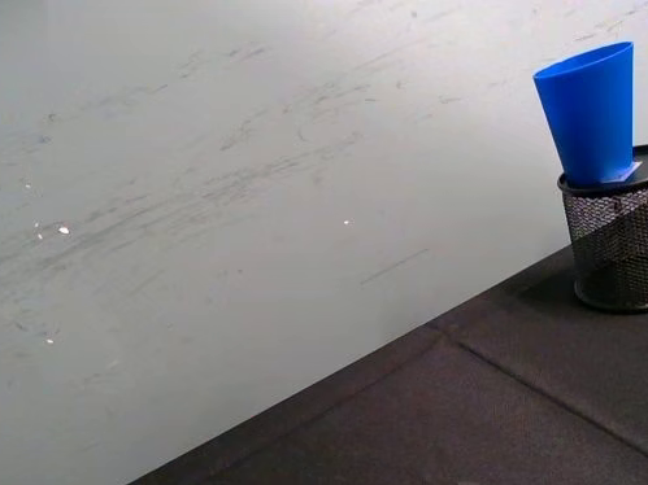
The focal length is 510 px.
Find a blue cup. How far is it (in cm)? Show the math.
Pixel: (590, 110)
Edge pixels: (583, 52), (583, 186)
Size in pixels = 186 - 52 = 134 px
Actual size: about 9.5 cm
Distance = focal length * actual size / size in pixels = 510 * 9.5 / 134 = 36.2 cm
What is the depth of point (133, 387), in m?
0.68
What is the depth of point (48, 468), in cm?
67.7
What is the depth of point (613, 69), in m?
0.32
